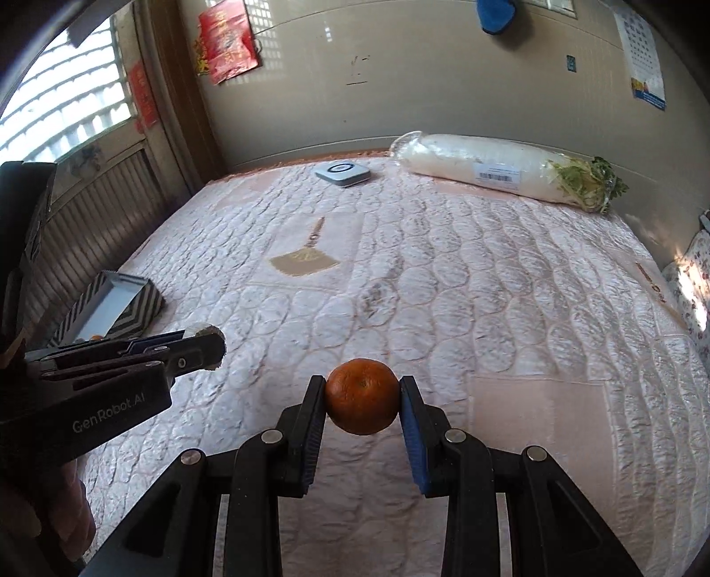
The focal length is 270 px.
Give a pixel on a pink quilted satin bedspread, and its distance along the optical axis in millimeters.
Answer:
(466, 284), 204 millimeters

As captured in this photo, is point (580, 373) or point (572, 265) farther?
point (572, 265)

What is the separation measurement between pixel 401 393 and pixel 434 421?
2.5cm

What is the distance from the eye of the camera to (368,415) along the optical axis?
0.10 metres

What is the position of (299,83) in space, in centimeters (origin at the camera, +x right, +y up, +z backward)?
(-14.7, 59.4, -50.2)

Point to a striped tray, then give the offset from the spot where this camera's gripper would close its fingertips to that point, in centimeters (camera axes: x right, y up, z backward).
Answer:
(132, 306), offset (-23.2, 4.6, -8.3)

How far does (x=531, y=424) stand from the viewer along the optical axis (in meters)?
0.12

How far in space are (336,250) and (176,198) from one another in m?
0.65

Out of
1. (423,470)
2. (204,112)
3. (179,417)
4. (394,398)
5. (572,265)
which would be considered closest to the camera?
(423,470)

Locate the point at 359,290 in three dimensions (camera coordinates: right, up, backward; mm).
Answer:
(2, 20, -215)

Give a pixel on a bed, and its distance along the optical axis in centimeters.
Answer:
(488,284), 19.9 centimeters

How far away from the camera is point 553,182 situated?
23.4cm

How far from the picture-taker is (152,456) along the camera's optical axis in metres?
0.14

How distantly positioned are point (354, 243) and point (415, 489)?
0.22 meters

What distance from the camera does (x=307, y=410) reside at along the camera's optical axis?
0.299 ft

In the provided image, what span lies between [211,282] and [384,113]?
59.2 cm

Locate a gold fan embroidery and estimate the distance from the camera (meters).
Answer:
[304, 260], 0.258 meters

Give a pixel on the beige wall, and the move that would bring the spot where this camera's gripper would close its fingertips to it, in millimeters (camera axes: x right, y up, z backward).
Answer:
(399, 89), offset (102, 581, -357)

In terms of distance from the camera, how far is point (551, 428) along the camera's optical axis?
11.7 cm

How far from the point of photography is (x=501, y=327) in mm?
171

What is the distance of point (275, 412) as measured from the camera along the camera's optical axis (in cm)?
15.8

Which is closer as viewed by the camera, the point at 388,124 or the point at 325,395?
the point at 325,395

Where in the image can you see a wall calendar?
(643, 66)
